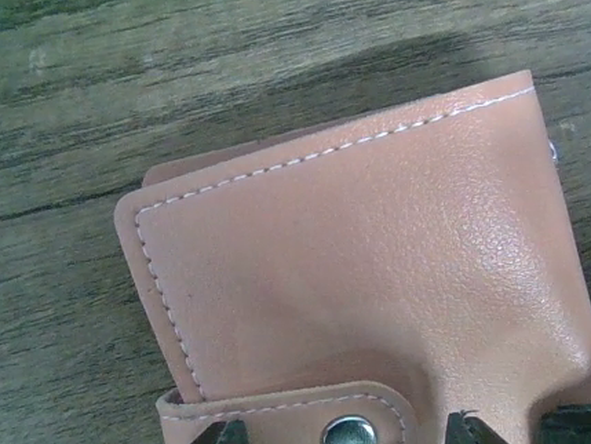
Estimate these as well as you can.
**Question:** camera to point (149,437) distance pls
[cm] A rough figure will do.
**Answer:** Roughly 11 cm

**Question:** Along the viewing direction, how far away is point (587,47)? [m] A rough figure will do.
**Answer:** Roughly 0.11 m

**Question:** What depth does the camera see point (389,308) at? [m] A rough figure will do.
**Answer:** Roughly 0.09 m

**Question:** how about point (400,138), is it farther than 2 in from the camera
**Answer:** Yes

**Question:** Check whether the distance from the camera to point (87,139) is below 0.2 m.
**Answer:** Yes

